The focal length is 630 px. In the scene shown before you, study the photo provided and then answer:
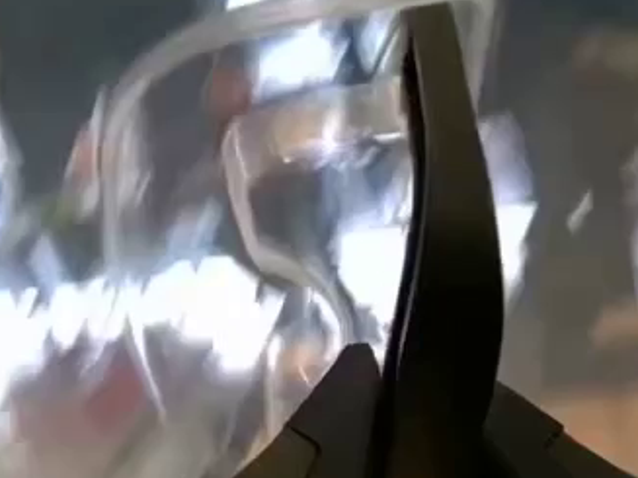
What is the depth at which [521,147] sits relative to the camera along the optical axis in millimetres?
174

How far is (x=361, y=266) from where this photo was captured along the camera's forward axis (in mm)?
187

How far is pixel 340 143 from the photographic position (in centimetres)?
18.4

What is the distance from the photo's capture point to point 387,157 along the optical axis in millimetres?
182

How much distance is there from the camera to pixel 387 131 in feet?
0.592

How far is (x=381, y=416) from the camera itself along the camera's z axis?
2.99 inches

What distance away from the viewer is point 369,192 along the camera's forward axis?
18.4cm

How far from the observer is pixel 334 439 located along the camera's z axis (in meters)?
0.068

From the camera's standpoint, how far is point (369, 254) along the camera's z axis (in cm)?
18.6

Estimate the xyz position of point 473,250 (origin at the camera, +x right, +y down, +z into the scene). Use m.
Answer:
(0.012, 0.001, 0.049)
